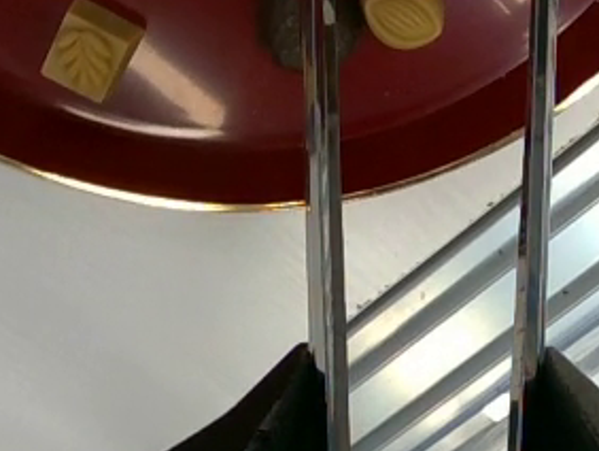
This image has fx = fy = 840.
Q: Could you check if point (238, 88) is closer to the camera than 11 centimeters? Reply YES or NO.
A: NO.
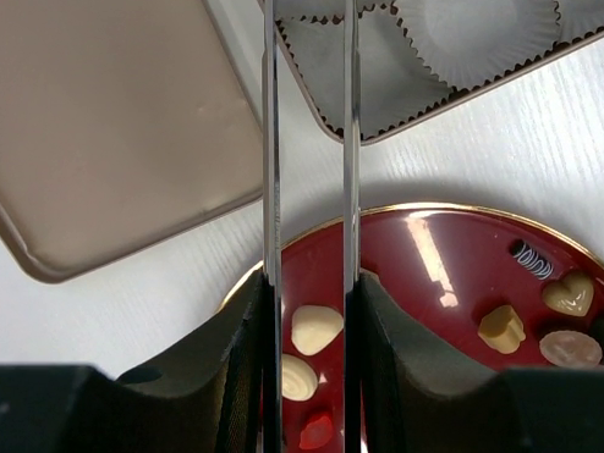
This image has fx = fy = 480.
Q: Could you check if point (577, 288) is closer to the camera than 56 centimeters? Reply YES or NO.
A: YES.
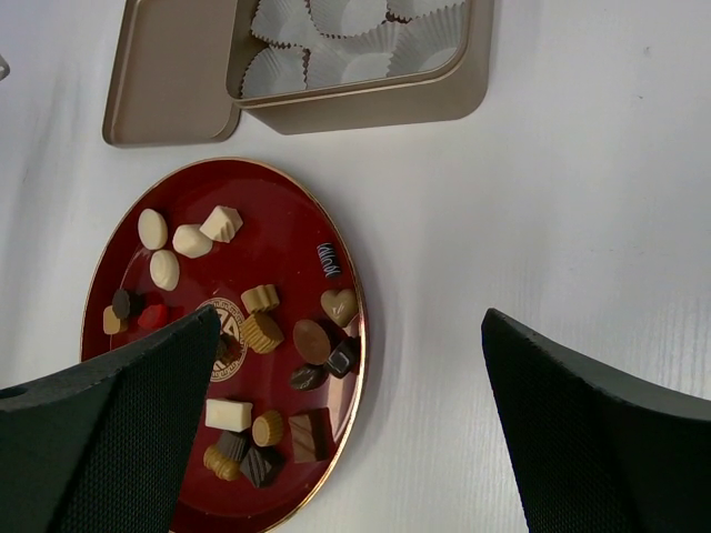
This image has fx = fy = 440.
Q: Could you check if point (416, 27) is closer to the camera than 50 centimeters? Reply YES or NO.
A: YES.
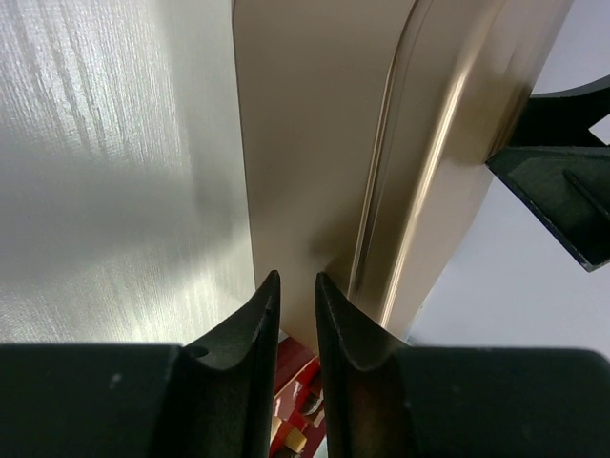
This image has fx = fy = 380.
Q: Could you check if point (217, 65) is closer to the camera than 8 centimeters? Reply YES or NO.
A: NO.
